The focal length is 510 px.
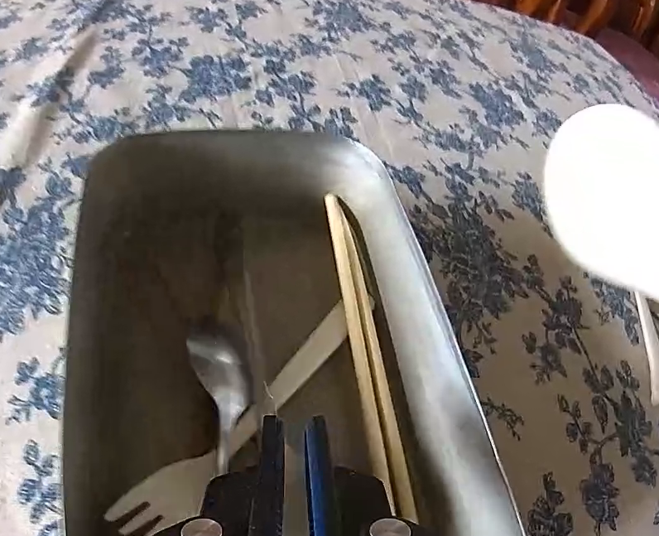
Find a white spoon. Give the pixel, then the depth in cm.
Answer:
[652,347], 25.7 cm

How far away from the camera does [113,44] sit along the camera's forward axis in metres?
0.35

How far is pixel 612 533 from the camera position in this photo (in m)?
0.18

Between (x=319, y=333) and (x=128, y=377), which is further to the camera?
(x=319, y=333)

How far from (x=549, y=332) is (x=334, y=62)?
264mm

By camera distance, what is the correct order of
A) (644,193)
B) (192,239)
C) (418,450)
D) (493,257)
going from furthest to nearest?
(493,257), (192,239), (418,450), (644,193)

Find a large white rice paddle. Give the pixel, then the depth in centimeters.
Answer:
(619, 194), 13.3 centimeters

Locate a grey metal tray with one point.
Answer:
(441, 322)

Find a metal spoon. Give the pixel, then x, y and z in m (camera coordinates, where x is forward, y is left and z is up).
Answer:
(224, 372), at (0.189, 0.040, -0.040)

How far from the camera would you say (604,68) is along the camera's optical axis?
59.0cm

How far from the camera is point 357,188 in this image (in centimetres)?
22.7

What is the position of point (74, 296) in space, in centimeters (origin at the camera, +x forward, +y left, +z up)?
(14.3, 7.8, -0.8)

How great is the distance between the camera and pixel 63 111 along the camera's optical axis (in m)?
0.28

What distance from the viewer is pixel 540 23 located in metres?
0.64

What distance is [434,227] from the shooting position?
0.28 metres

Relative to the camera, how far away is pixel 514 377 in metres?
0.23

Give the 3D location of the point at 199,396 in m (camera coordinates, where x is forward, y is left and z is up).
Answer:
(0.187, 0.050, -0.049)

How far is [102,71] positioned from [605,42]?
117.6 cm

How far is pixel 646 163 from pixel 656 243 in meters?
0.02

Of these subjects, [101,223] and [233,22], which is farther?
[233,22]

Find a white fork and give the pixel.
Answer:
[164,500]

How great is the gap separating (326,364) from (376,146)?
16.7 centimetres
